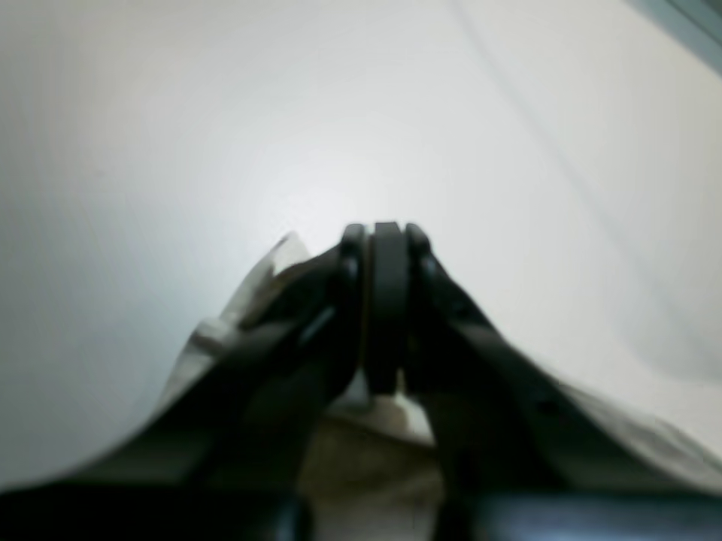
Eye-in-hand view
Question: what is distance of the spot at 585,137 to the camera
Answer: 33 centimeters

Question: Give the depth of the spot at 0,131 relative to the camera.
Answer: 21 centimeters

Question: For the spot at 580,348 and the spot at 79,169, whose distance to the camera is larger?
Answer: the spot at 580,348

